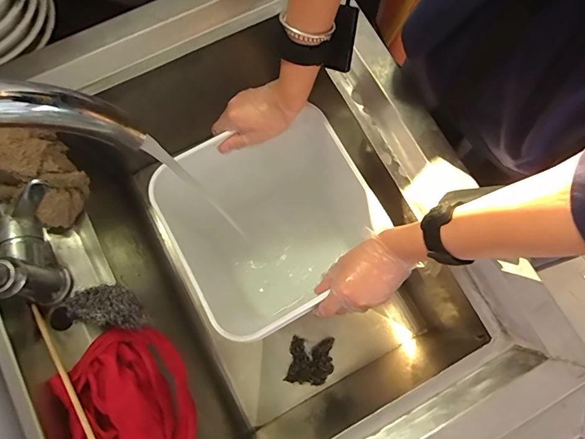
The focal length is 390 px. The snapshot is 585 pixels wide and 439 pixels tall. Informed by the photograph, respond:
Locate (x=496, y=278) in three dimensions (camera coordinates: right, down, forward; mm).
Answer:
(252, 73, 475)

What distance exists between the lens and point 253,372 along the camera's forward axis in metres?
0.707

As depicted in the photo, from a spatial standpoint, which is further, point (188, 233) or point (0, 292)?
point (188, 233)

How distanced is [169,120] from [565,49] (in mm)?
547

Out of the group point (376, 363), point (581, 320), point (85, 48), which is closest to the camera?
point (85, 48)

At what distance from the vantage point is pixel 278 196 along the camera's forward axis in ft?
2.488

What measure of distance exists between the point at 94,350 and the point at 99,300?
0.175ft

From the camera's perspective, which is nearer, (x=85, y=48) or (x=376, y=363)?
(x=85, y=48)

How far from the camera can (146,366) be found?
0.449 meters

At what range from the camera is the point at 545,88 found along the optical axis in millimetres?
356

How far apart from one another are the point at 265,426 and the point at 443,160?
1.694ft

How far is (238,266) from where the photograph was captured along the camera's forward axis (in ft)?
2.336

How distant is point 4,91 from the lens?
192 millimetres

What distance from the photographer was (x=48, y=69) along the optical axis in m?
0.538

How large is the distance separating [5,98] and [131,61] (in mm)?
403

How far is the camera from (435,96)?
49.2cm

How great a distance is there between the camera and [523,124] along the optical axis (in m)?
0.385

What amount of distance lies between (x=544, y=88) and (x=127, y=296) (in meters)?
0.482

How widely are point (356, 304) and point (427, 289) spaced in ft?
0.712

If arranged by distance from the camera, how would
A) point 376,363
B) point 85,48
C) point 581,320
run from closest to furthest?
point 85,48, point 376,363, point 581,320

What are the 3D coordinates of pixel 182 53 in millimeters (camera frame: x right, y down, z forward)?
(-155, -235, 562)

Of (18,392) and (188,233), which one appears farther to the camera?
(188,233)

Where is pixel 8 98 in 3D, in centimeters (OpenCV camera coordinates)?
(-13.5, -5.8, 19.3)
